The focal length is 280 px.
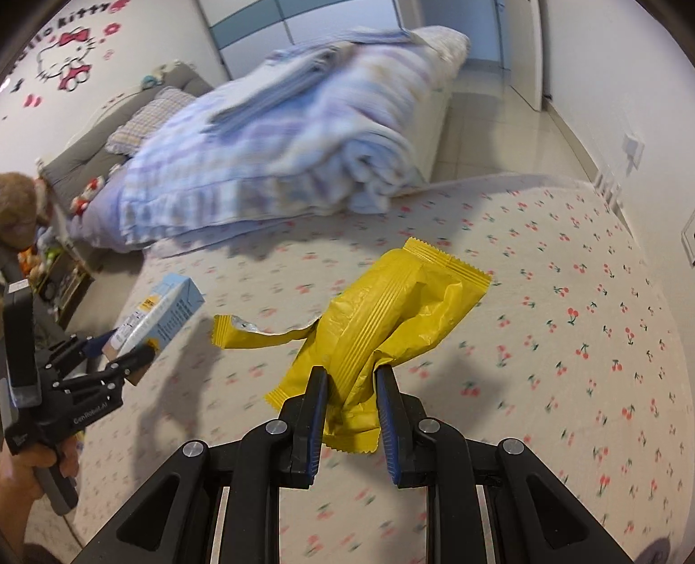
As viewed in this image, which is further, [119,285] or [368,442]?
[119,285]

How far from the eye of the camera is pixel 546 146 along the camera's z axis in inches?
38.41

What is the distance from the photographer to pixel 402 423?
0.240 feet

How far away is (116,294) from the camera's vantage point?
39.43 inches

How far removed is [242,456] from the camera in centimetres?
5.8

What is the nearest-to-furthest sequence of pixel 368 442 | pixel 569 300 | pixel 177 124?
pixel 368 442 → pixel 569 300 → pixel 177 124

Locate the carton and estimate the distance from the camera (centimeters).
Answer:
(161, 315), 22.2 centimeters

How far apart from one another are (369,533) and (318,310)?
0.205 metres

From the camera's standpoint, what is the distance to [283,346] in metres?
0.254

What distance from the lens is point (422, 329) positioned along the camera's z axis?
11.2 centimetres

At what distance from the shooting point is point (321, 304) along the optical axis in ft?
0.892

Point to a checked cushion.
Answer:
(143,122)

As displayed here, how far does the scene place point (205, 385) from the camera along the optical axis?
0.247 meters

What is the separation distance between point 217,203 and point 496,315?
0.340 m

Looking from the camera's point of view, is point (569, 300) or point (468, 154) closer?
point (569, 300)

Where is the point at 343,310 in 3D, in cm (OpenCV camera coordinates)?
(-0.2, 1.3, 12.7)

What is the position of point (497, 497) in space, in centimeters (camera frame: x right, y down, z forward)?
(4.0, 5.6, 4.9)

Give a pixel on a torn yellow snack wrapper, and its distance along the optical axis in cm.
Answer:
[387,315], 11.3 cm

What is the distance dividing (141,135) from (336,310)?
182.6 centimetres

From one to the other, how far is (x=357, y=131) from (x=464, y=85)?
2259 millimetres
